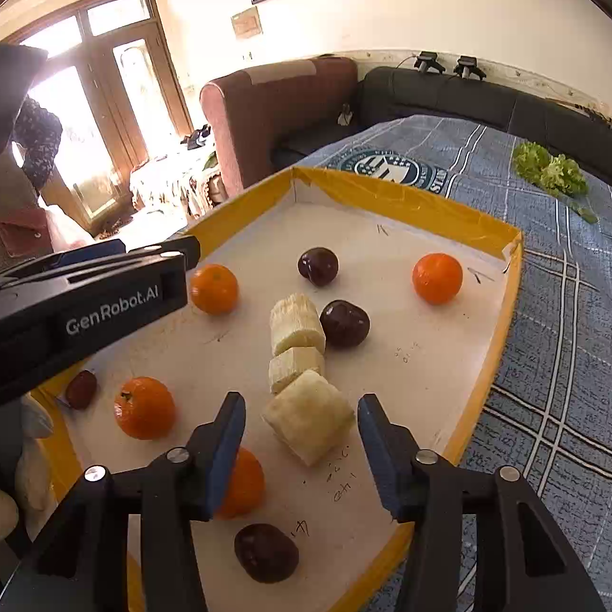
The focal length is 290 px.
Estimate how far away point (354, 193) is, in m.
0.250
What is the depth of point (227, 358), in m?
0.181
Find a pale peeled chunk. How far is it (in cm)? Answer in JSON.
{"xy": [310, 415], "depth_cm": 11.7}
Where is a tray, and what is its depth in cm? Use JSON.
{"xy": [429, 361], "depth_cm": 15.8}
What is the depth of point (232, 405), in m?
0.107
